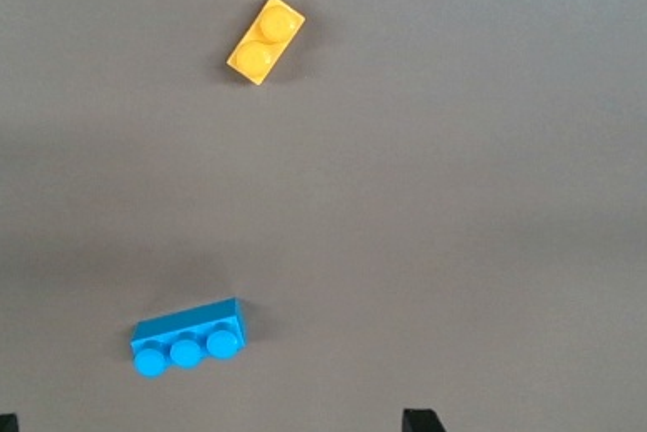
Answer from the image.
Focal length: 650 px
[request] How much is the width of the yellow block at (277, 22)? (Unit: cm) A rough figure will do.
[reply] 3 cm
[request] How long is it, the yellow block at (277, 22)? (Unit: cm) A rough figure will do.
[reply] 6 cm
[request] Give the depth of the yellow block at (277, 22) relative to the camera. (Unit: cm) A rough figure will do.
[reply] 48 cm
